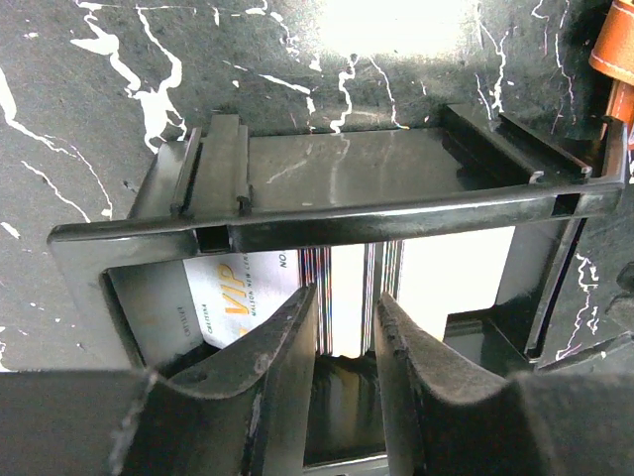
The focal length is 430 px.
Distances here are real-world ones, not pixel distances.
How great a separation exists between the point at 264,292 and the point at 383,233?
0.073 meters

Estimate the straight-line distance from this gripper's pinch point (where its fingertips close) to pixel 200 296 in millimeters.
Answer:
55

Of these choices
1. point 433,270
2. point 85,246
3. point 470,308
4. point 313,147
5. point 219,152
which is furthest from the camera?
point 470,308

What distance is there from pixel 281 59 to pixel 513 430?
0.146m

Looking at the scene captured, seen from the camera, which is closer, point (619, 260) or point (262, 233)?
point (262, 233)

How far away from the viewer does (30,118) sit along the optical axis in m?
0.155

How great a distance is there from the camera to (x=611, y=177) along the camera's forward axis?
0.104m

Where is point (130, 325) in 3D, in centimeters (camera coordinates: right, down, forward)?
(-4.9, 2.3, 11.7)

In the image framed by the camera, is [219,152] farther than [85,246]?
Yes

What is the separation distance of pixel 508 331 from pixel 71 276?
16.6 cm

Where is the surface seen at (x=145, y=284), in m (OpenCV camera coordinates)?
(-0.048, 0.013, 0.124)

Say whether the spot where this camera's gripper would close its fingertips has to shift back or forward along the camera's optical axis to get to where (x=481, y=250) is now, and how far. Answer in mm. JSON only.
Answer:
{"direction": "forward", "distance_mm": 21}

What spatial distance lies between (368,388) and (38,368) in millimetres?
165

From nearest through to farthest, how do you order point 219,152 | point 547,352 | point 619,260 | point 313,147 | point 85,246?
point 85,246 < point 219,152 < point 313,147 < point 619,260 < point 547,352

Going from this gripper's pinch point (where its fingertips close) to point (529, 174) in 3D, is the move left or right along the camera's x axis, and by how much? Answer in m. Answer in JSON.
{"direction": "right", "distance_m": 0.046}

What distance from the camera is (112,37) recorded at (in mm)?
144

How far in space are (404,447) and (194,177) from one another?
83 millimetres

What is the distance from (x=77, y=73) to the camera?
0.488 feet

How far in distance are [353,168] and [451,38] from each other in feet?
0.227

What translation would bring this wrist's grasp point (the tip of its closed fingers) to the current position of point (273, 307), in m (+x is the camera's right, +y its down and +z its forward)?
(-0.026, 0.008, 0.018)

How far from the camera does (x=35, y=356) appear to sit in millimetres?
216

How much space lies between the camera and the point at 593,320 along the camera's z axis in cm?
26.1

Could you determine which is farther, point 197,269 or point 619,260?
point 619,260

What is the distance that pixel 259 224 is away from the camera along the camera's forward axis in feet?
0.315

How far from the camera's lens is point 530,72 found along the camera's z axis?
166 millimetres

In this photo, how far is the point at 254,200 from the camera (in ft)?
0.358

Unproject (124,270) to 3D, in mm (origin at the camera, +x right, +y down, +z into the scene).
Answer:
(-48, 8, 111)
